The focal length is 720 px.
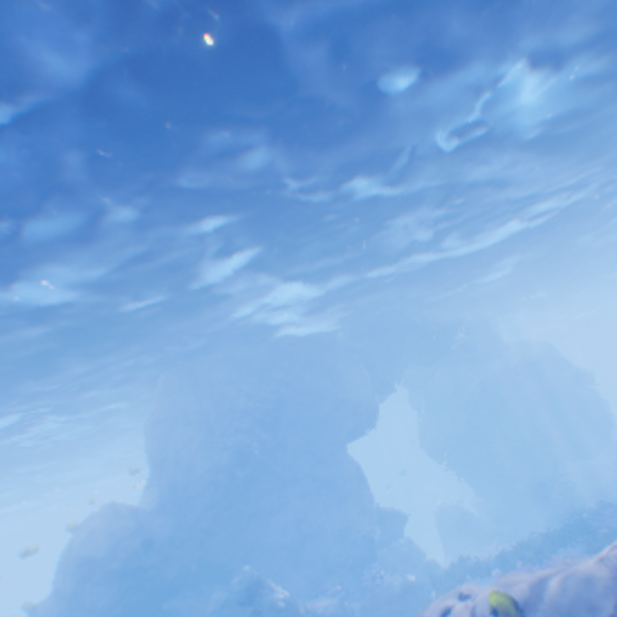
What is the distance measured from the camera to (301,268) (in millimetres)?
21500

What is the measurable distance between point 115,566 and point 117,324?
786 centimetres

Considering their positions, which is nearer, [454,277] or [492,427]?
[454,277]

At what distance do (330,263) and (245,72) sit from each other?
10761 millimetres

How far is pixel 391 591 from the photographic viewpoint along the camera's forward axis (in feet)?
73.5

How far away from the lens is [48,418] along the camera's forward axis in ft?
94.6

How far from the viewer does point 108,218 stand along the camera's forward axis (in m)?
14.6

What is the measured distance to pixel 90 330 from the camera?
67.4ft

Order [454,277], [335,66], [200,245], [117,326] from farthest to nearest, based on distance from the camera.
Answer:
[454,277] > [117,326] > [200,245] > [335,66]

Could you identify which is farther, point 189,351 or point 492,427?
point 492,427

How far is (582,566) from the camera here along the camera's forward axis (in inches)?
358

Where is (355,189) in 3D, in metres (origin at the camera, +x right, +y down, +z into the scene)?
(1.20, -2.58, 17.24)

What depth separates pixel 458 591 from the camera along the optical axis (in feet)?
37.0

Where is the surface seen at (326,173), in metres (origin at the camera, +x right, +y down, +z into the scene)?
(0.50, -2.68, 15.90)

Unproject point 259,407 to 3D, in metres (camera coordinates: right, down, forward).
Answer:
(-1.74, 3.88, 27.41)

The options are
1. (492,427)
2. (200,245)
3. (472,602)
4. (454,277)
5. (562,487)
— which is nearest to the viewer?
(472,602)

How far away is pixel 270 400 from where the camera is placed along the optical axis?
2797 cm

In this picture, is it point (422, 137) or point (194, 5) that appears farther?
point (422, 137)

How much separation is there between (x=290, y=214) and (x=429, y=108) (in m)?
4.24

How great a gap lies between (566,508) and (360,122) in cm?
2895

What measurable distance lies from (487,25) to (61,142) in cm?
695

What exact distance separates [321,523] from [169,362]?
8.48 m

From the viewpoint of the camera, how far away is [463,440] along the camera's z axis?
128 feet
